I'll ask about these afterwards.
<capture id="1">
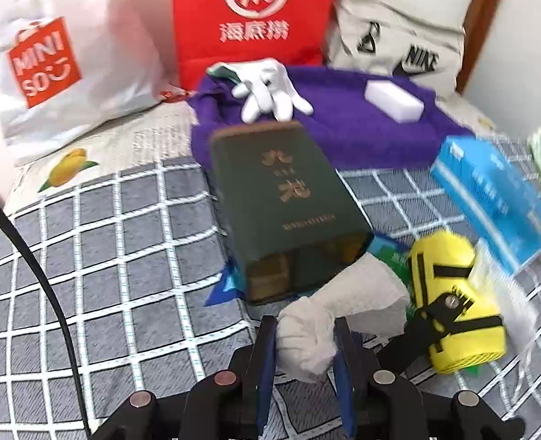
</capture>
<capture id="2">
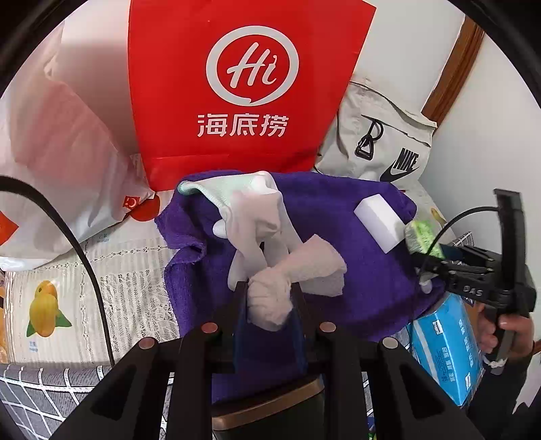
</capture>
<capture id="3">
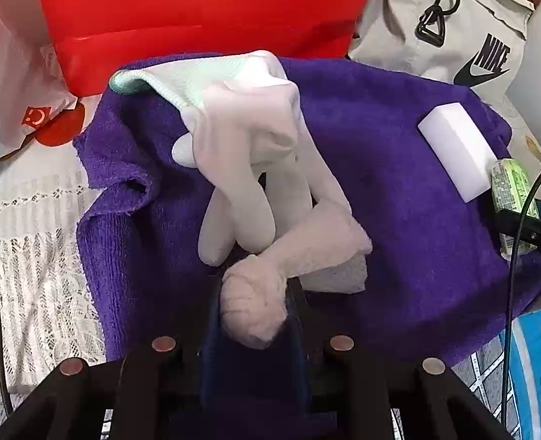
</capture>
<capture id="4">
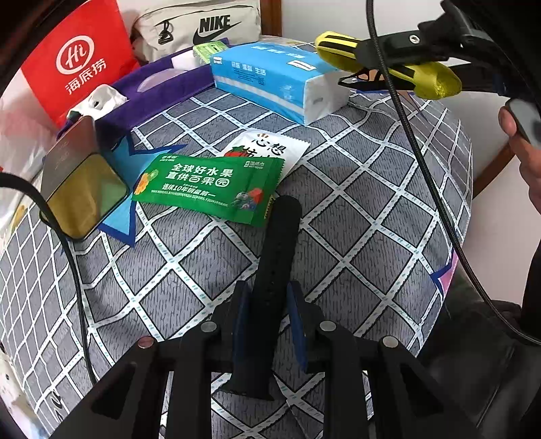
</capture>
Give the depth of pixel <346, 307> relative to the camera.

4.6 inches

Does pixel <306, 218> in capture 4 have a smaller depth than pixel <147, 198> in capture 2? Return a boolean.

True

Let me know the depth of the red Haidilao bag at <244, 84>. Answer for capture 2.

6.0 inches

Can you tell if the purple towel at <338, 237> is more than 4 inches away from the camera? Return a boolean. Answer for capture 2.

True

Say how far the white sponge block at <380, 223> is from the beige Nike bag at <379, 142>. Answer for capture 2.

5.0 inches

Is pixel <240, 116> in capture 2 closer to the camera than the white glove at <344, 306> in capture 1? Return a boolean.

False

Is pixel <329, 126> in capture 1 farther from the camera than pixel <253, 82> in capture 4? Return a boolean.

True

